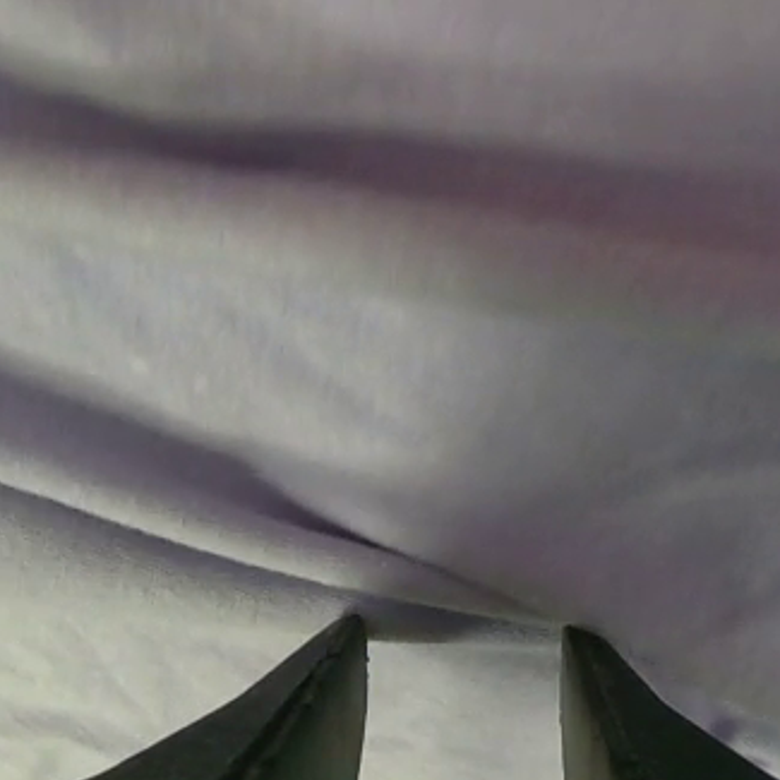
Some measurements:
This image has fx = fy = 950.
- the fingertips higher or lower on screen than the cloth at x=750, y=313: lower
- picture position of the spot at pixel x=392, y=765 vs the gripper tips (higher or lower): lower
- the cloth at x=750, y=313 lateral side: right
